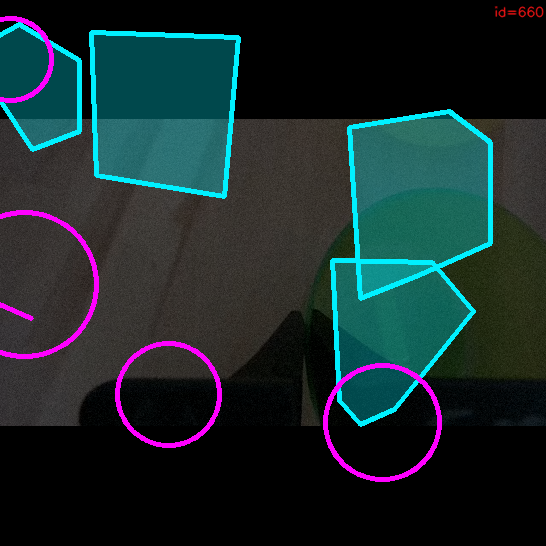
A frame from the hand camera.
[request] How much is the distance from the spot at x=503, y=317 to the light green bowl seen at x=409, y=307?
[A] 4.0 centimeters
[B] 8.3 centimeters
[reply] A
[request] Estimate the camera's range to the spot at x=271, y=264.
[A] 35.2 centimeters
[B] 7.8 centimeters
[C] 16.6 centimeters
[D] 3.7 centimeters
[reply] C
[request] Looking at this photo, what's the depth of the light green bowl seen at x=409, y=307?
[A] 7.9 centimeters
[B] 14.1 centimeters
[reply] B
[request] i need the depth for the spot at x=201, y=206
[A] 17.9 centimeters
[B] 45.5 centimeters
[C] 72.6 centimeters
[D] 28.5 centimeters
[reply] A
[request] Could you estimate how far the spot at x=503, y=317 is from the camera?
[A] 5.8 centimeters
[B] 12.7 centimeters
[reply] B
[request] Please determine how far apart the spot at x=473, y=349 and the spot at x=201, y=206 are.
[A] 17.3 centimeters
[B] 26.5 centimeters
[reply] A
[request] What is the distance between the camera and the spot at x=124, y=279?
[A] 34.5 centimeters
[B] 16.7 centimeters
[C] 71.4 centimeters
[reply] B
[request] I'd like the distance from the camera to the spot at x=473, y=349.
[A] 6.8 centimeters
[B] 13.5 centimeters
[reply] B
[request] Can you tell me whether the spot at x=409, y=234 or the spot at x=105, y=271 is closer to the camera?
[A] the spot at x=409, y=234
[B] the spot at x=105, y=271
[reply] A
